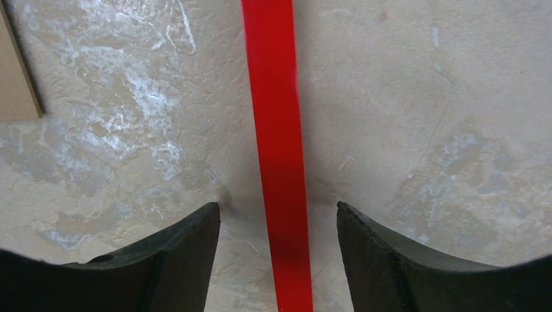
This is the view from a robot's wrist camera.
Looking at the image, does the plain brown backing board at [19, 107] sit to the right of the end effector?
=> no
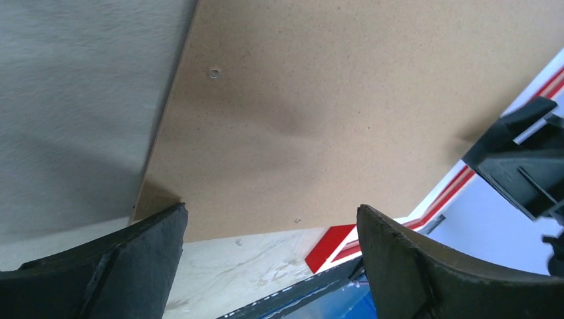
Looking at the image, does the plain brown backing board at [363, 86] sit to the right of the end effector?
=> yes
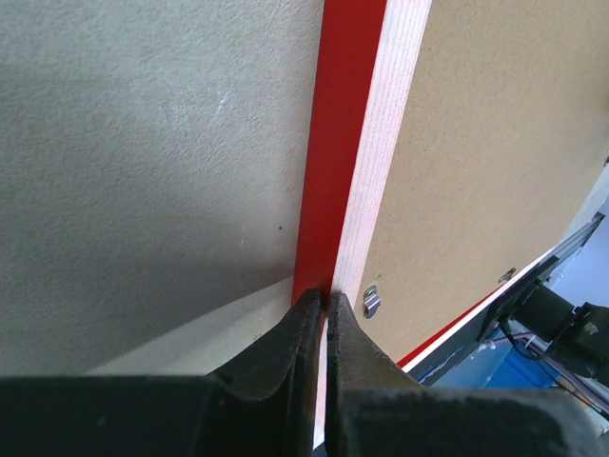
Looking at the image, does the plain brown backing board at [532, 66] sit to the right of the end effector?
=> yes
